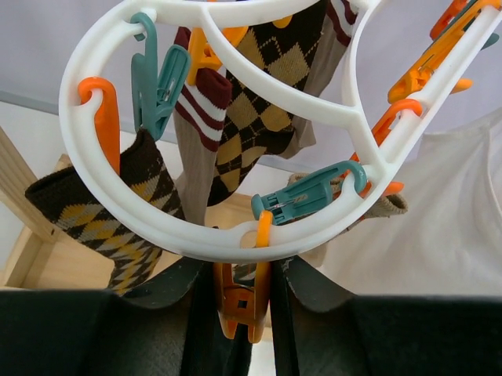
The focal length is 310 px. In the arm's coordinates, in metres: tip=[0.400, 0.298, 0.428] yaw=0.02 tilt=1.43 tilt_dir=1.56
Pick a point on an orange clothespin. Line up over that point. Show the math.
Orange clothespin: pixel (239, 301)
Where the gripper would land: (187, 334)
Gap right in the image ≈ -0.007 m (measured parallel to the ground, though from here the point appears right of the landing spot)
Gap up in the image ≈ -0.037 m (measured parallel to the ground, though from here the point appears above the landing spot)
Image right, in the arm's axes = (cos(yaw), sin(yaw)) = (cos(0.02), sin(0.02)) = (1.000, 0.020)
Image up, in the arm's axes = (-sin(yaw), cos(yaw)) = (-0.020, 1.000)
Move = gap right × image right + gap up × image up = -0.007 × (1.000, 0.020) + (-0.037) × (-0.020, 1.000) = (-0.006, -0.037) m
Goal = tip + move = (0.400, 0.298) + (-0.006, -0.037) = (0.394, 0.261) m
Distance to move = √((-0.006)² + (-0.037)²) = 0.037 m
Lined up already (within 0.02 m)? 0.037 ≥ 0.02, so no
